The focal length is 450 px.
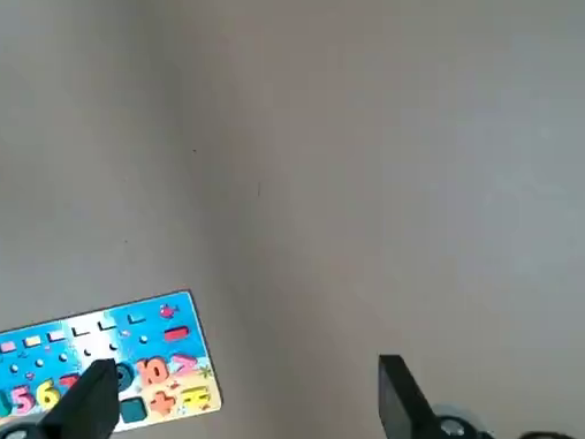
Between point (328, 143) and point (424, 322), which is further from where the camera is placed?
point (424, 322)

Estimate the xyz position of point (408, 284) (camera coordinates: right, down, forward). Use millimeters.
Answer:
(153, 85, 600)

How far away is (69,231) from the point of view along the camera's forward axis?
59.9cm

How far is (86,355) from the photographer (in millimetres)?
629

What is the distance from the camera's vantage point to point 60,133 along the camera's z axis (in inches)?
22.66

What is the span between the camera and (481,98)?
0.56 metres

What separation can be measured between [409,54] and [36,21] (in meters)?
0.48

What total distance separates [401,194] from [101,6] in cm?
45.2

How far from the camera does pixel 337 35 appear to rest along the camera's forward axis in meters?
0.55

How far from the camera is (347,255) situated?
0.59 metres

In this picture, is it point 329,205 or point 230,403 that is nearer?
point 329,205

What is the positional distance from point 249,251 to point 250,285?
46 millimetres

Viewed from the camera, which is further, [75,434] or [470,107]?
[470,107]

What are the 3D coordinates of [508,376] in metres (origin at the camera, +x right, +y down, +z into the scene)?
(0.292, 0.212, 0.618)

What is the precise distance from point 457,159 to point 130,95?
1.404ft

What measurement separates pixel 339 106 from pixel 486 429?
485mm

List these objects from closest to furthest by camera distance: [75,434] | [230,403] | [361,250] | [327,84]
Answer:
[75,434], [327,84], [361,250], [230,403]

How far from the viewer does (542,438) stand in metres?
0.10

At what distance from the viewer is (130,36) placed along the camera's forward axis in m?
0.55

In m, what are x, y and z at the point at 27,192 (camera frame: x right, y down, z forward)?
(-0.362, -0.036, 0.591)

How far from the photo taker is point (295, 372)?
626 mm

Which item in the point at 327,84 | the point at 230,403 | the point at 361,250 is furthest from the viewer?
the point at 230,403

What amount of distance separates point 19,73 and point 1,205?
18.1cm
